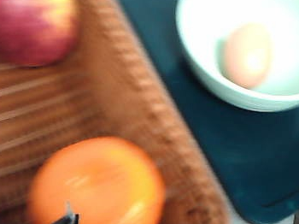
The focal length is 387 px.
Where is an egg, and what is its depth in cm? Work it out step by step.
Position in the image: (247, 54)
Opposite edges: (221, 55), (272, 55)
Apparent size = 272 - 221 = 51 px
True size ≈ 4.5 cm
Distance from the camera = focal length × true size / apparent size = 387 × 4.5 / 51 = 34.1 cm
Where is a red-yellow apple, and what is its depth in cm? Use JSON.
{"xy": [21, 10], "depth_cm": 25.9}
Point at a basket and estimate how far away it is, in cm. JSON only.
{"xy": [120, 97], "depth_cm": 28.3}
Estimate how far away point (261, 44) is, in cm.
35.0
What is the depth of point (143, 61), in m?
0.273
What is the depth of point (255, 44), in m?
0.349
